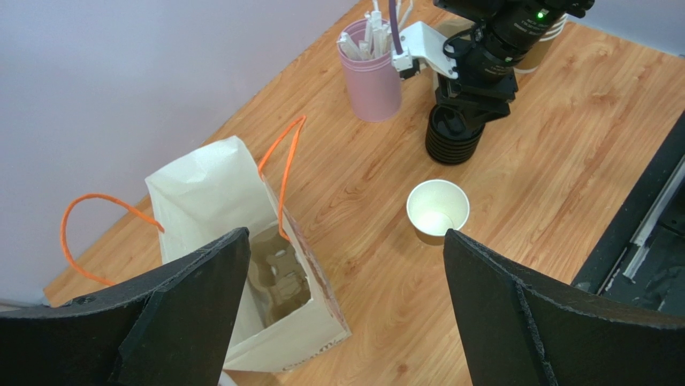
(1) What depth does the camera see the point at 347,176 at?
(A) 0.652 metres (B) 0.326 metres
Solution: (A) 0.652 metres
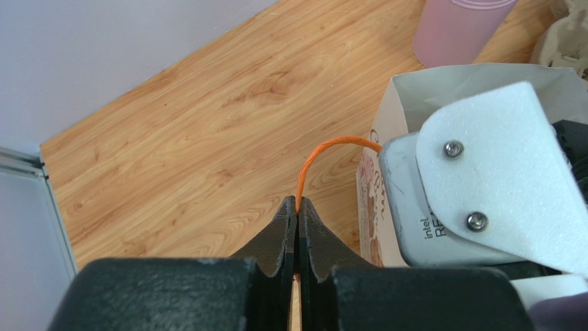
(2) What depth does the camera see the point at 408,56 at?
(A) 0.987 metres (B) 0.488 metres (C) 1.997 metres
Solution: (B) 0.488 metres
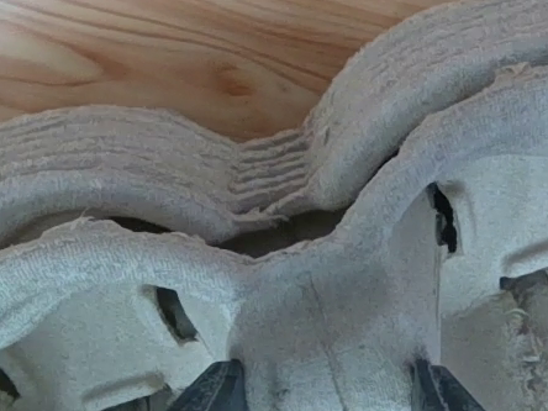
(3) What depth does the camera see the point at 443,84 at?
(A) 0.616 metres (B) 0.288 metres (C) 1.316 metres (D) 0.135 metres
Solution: (D) 0.135 metres
